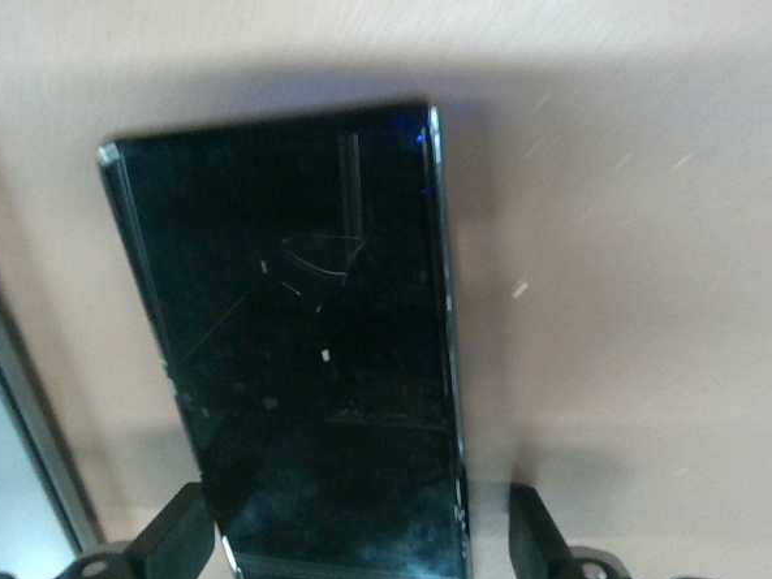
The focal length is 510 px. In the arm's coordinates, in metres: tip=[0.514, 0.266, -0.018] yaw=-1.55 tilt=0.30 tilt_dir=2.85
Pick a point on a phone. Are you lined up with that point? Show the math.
Phone: pixel (320, 340)
Spot straight below the gripper: (367, 497)
Offset right in the image ≈ -0.004 m
Offset up in the image ≈ 0.071 m
Image right, in the arm's axes = (cos(yaw), sin(yaw)) = (cos(-1.55), sin(-1.55)) = (0.021, -1.000)
Image up, in the arm's axes = (-sin(yaw), cos(yaw)) = (1.000, 0.021)
Move = offset right · image right + offset up · image up = -0.004 · (0.021, -1.000) + 0.071 · (1.000, 0.021) = (0.071, 0.005) m
Goal = tip + move = (0.514, 0.266) + (0.071, 0.005) = (0.585, 0.271) m
Distance to move = √(0.071² + 0.005²) = 0.071 m
Lined up (within 0.02 m)? 0.071 ≥ 0.02, so no
